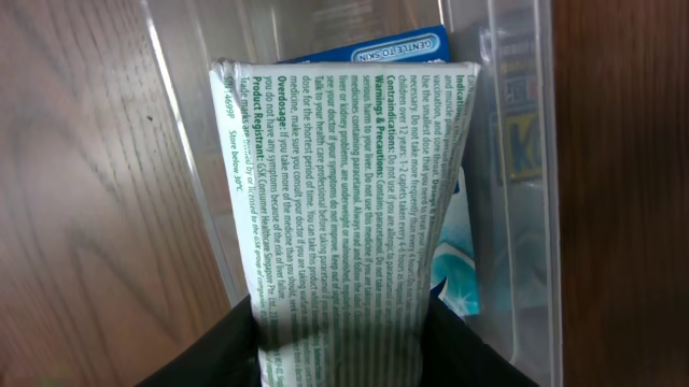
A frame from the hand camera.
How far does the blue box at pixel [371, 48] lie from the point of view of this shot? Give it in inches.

7.2 inches.

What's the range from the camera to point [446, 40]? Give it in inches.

7.0 inches.

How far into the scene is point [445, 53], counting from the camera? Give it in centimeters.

18.0 centimeters.

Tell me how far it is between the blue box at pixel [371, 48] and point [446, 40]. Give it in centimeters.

3.8 centimeters.

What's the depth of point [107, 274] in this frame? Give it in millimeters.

265 millimeters.

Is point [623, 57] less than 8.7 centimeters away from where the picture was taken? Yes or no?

No.

